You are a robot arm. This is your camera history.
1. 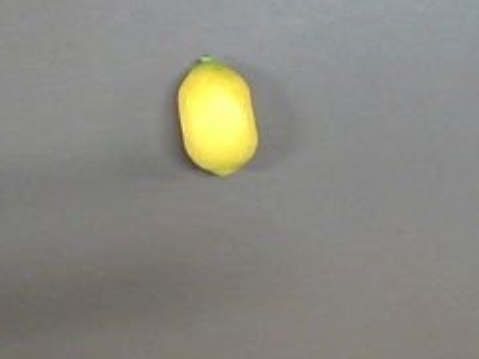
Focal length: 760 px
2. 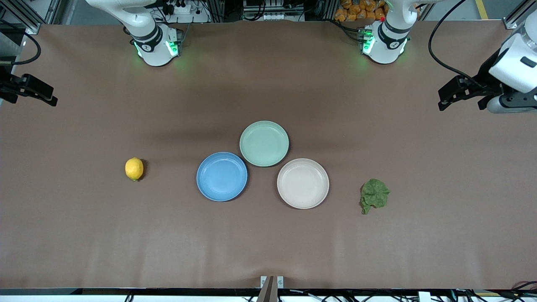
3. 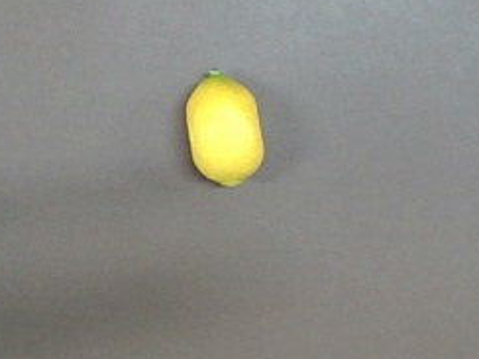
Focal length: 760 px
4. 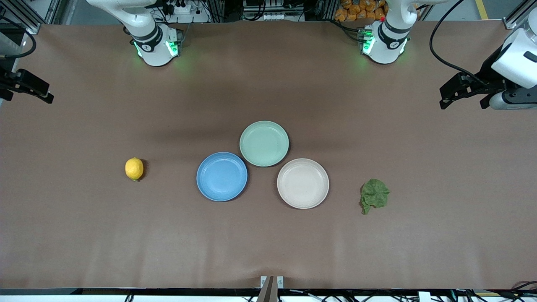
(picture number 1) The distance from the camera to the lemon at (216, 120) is 0.56 m.
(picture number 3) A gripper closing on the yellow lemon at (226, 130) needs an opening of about 0.06 m.
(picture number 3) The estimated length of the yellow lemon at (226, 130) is 0.09 m.
